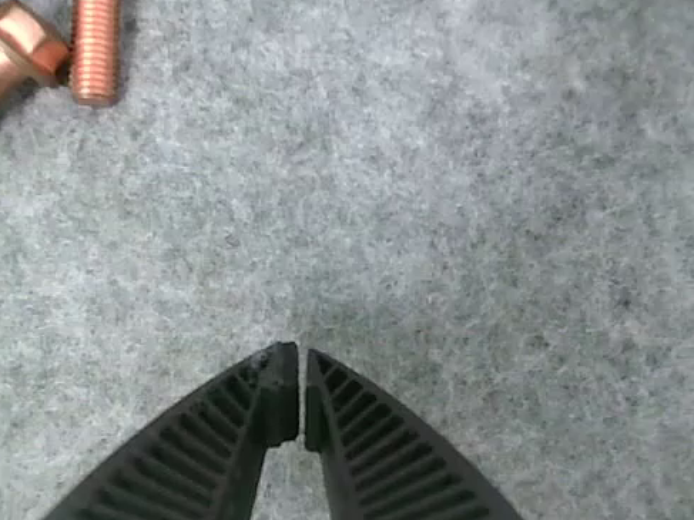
Check whether the distance from the camera to the surface at (x=265, y=204) is below 0.19 m. Yes.
Check whether the distance from the camera to the surface at (x=203, y=402) is below 0.078 m. No.
Check whether the distance from the camera to the surface at (x=510, y=188) is below 0.09 m. No.
Check whether the distance from the camera to the surface at (x=422, y=382) is below 0.07 m. No.
